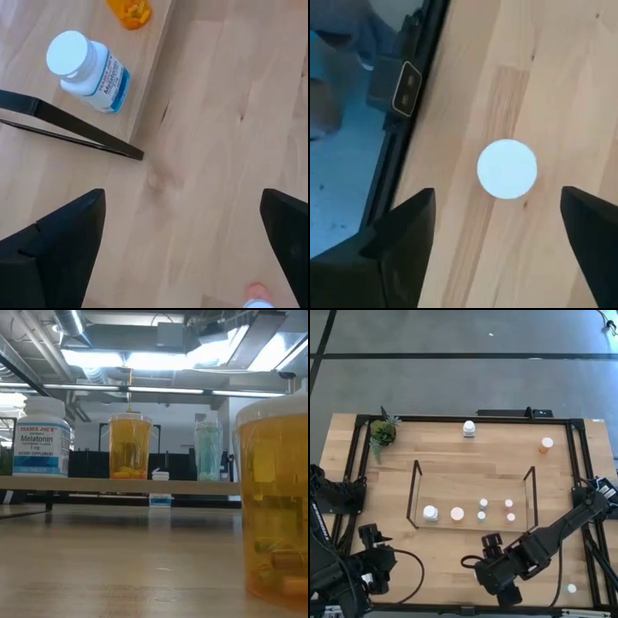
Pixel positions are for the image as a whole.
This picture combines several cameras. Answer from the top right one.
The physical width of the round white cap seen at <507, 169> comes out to 0.04 metres.
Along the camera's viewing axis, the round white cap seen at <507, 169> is 0.21 metres out.
